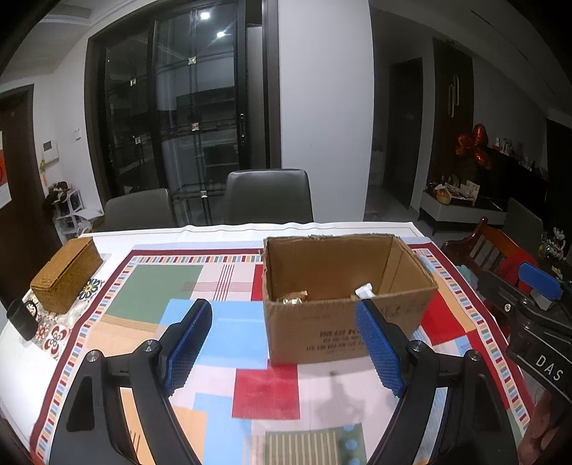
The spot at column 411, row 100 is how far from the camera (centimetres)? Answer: 209
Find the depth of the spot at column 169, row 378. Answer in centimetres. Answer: 6
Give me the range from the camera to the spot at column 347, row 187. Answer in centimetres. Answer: 141
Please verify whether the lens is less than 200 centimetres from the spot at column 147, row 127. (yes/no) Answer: yes
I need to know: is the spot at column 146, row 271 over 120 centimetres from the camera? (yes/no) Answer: no
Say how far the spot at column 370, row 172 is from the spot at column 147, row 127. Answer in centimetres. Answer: 317
